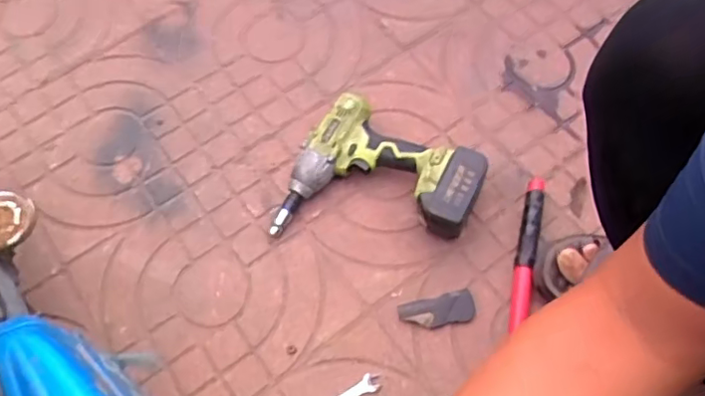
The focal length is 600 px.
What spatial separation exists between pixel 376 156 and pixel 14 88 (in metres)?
0.599

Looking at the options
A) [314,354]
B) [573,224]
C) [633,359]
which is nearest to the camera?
[633,359]

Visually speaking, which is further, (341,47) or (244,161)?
(341,47)

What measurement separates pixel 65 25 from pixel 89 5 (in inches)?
2.34

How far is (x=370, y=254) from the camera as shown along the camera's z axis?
82.7 centimetres

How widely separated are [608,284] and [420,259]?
0.436m

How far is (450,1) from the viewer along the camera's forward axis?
42.03 inches

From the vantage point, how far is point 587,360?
0.380m

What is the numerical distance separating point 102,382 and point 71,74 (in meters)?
0.639

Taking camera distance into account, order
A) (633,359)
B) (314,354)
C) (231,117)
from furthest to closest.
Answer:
(231,117)
(314,354)
(633,359)

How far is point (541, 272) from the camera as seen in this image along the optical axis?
786 millimetres

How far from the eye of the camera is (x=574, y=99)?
0.947m

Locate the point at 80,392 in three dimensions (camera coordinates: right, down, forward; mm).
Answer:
(-222, 159, 492)

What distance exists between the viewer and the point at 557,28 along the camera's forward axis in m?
1.029

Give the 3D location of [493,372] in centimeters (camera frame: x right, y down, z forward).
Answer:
(9.6, 11.9, 41.0)

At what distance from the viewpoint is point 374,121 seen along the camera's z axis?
3.095 feet

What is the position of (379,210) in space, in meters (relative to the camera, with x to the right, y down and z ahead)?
(0.039, 0.018, 0.859)

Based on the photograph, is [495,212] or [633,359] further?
[495,212]

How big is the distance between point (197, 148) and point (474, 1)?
0.551 m

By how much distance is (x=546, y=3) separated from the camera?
1.064m

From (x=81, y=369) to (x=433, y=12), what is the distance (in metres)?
0.806

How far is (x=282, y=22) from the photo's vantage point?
1.034m

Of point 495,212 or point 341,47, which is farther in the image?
point 341,47
